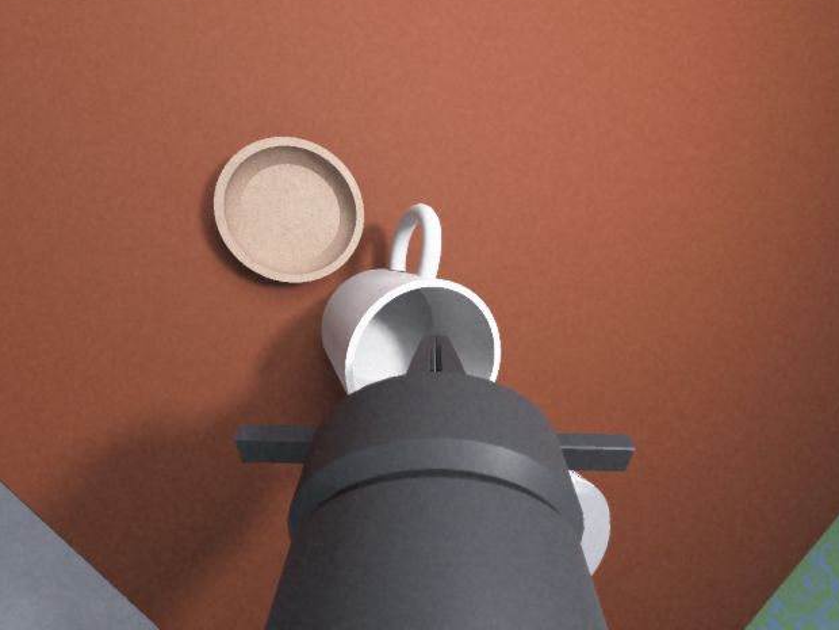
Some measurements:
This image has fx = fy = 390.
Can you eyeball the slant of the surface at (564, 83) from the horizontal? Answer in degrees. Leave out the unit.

0

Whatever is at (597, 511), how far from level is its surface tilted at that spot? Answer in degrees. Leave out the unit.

1

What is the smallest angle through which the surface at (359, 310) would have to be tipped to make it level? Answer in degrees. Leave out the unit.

90

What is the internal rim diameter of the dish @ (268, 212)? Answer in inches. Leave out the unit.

2.8

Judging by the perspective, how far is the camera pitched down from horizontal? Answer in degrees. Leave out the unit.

66

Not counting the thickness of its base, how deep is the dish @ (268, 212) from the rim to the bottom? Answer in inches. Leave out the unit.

0.6

